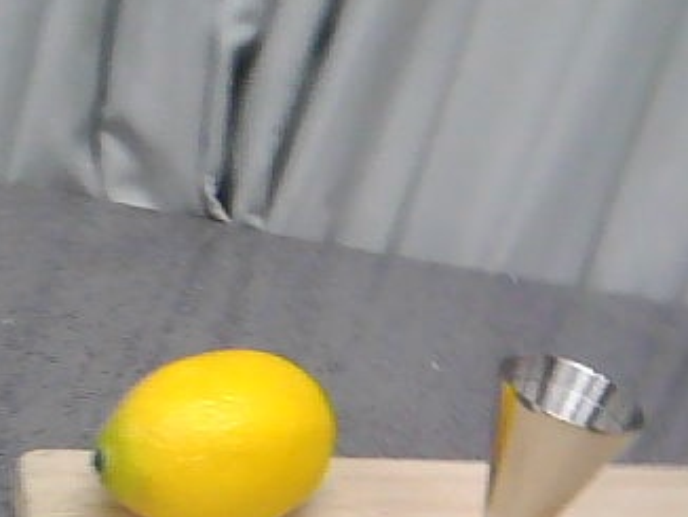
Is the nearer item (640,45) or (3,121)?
(3,121)

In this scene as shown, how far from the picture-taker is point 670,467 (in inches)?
21.69

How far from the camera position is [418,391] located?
595 mm

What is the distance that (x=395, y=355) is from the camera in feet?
2.071

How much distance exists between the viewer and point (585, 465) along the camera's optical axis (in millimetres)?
298

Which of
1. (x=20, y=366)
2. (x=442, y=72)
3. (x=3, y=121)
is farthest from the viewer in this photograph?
(x=442, y=72)

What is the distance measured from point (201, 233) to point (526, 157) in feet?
0.888

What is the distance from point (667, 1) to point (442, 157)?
210 millimetres

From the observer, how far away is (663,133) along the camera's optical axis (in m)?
0.862

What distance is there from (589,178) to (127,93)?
0.369 meters

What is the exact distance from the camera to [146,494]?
35.1cm

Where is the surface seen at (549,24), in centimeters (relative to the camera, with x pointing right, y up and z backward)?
(15.6, 17.7, -78.8)

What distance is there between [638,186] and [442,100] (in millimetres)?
203

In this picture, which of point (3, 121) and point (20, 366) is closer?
point (20, 366)

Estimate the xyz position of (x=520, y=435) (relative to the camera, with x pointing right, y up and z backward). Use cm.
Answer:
(5.1, -5.2, -29.8)

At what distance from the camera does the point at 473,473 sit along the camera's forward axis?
48.3 centimetres

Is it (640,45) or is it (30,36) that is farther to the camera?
(640,45)

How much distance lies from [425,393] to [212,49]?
26.2cm

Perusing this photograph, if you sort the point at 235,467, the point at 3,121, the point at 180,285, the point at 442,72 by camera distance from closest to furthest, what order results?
1. the point at 235,467
2. the point at 180,285
3. the point at 3,121
4. the point at 442,72

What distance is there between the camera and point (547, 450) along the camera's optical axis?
294 mm

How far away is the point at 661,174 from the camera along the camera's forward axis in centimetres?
87.2

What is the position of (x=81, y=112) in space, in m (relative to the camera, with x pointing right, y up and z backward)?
(-0.169, 0.093, -0.696)

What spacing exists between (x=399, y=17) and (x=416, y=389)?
0.286 m
